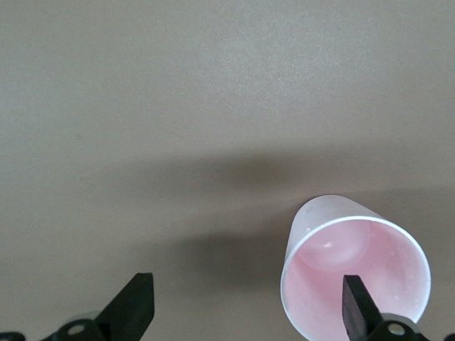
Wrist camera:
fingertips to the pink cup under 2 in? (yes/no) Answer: No.
